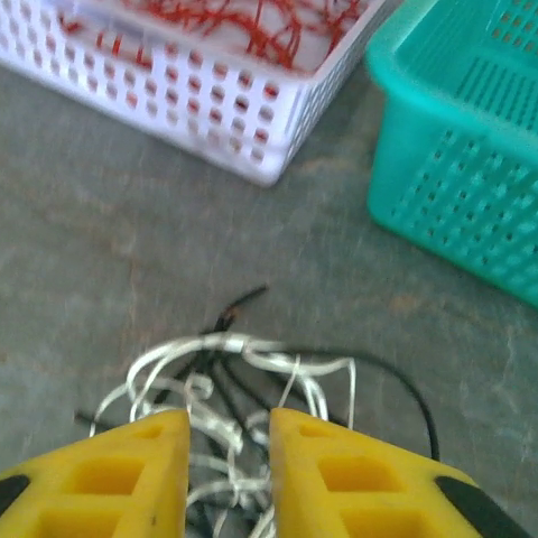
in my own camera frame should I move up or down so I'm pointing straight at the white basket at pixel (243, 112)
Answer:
up
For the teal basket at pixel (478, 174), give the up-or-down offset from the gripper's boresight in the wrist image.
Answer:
2.4 centimetres up
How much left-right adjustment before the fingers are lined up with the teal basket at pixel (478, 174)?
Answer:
11.0 centimetres right
